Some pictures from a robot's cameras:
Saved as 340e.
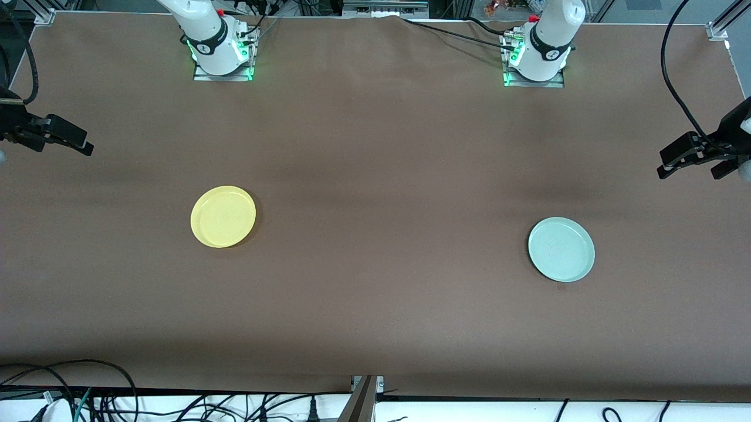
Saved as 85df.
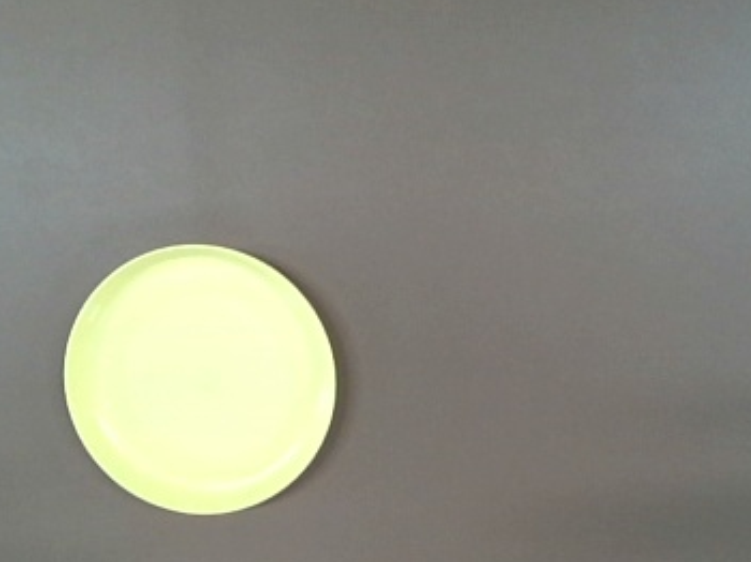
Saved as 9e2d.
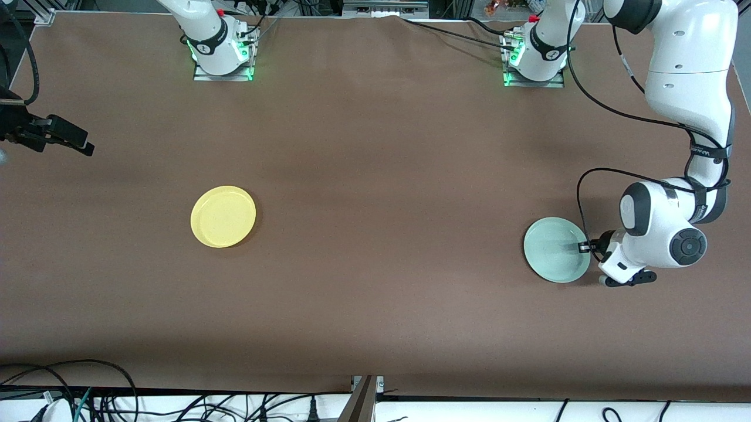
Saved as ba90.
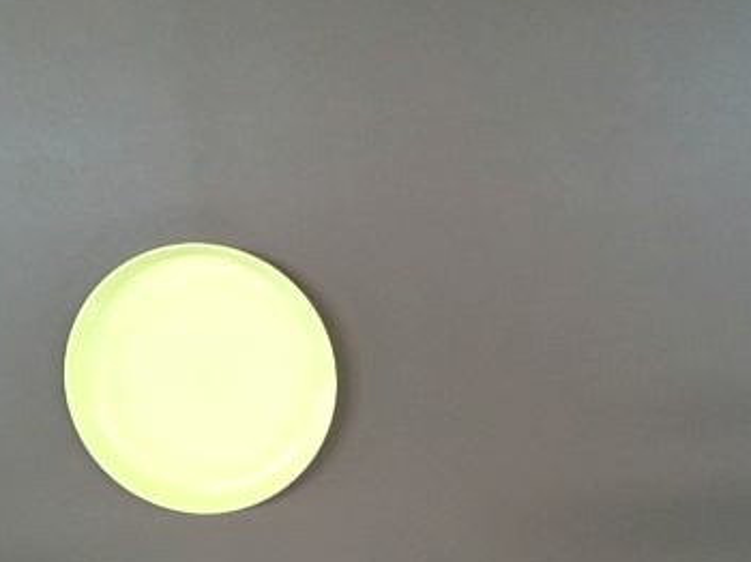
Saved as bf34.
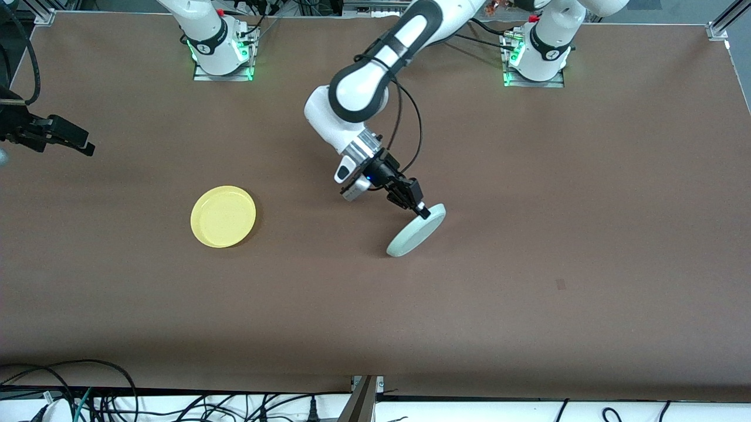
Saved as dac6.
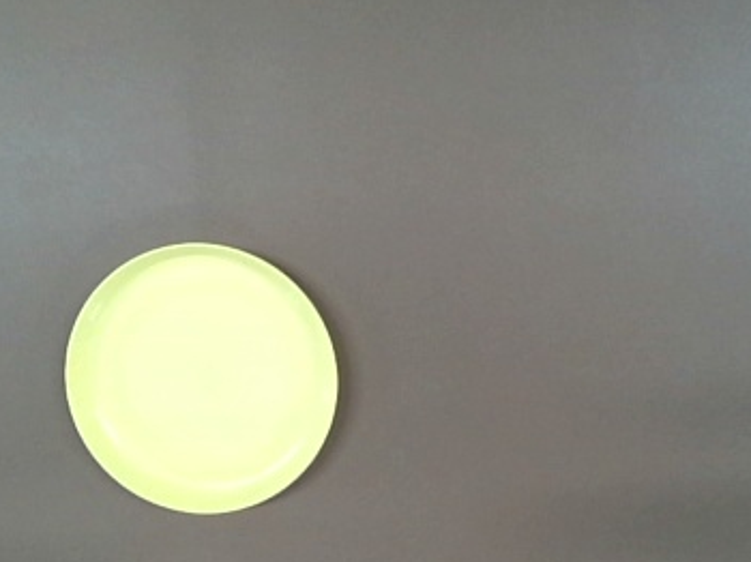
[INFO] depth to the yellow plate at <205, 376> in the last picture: 56.5 cm
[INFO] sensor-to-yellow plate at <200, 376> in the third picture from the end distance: 56.5 cm
